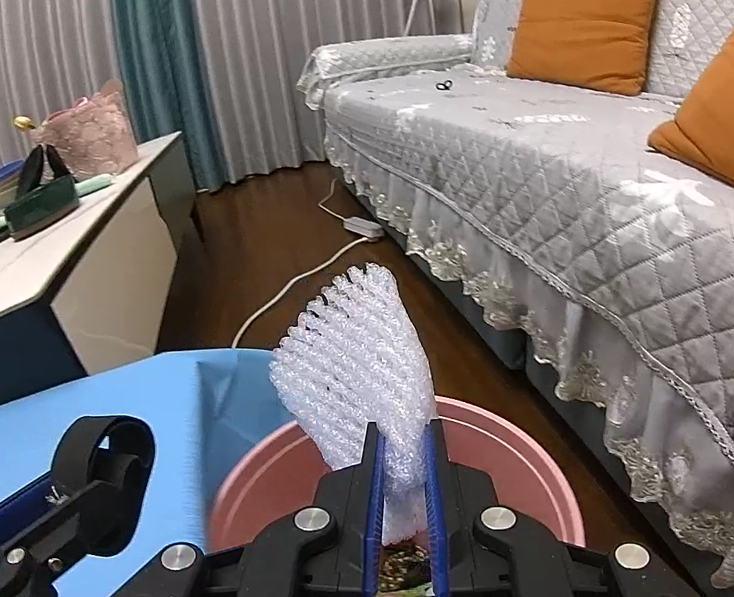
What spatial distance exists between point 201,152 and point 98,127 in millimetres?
1271

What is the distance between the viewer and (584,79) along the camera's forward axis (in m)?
0.92

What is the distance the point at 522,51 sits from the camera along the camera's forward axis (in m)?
1.11

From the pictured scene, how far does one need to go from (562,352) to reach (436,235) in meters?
0.35

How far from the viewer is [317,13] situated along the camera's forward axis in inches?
71.23

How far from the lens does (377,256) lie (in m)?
1.17

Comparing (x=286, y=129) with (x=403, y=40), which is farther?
(x=286, y=129)

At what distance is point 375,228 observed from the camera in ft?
4.05

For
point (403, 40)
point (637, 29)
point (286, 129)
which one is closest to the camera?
point (637, 29)

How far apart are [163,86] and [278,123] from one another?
626 mm

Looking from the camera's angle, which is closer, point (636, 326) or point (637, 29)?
point (636, 326)

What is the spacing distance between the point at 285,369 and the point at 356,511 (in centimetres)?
8.7

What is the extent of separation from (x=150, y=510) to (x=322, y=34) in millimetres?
2188

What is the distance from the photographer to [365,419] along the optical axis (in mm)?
130

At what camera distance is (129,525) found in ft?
0.41

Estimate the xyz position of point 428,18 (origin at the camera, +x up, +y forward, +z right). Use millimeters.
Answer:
(1390, 1820, 269)

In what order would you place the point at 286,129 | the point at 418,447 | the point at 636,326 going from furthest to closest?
1. the point at 286,129
2. the point at 636,326
3. the point at 418,447

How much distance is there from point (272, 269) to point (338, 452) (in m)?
1.11

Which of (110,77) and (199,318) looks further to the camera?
(110,77)

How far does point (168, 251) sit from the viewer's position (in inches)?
34.57

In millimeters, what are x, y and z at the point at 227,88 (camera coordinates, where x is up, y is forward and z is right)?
(1028, 1876, -694)

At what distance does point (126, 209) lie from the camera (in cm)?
64.1

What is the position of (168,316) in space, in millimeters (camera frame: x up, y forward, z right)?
(-40, 1081, -531)
